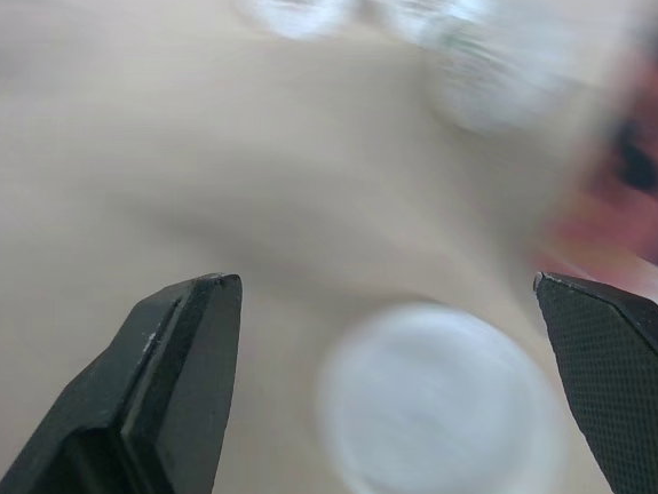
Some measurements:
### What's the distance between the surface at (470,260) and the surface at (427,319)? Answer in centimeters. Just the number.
3.3

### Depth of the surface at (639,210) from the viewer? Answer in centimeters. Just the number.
11.5

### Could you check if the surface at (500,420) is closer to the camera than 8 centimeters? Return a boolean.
false

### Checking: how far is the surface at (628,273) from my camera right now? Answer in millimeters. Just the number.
125

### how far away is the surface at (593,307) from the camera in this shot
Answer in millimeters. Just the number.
78

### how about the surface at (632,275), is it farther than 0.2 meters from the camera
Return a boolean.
false

